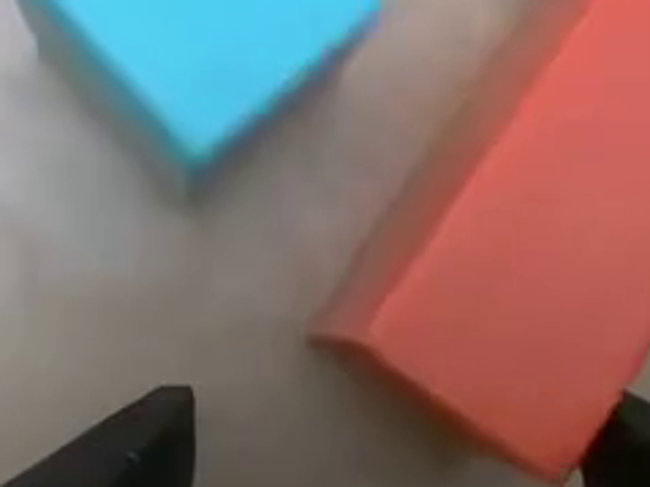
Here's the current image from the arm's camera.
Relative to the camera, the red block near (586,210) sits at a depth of 3.8 inches.
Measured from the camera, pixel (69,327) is 4.5 inches away.
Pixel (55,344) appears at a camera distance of 4.5 inches.
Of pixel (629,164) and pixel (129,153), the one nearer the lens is pixel (629,164).
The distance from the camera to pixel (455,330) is 3.6 inches.
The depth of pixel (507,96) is 4.1 inches.
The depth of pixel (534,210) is 3.7 inches.
